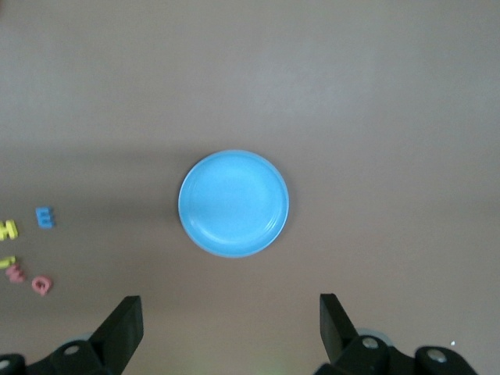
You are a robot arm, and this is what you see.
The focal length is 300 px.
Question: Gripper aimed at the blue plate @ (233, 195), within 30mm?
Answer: Yes.

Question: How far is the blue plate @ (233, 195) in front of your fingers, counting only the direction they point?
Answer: 39.9cm ahead.

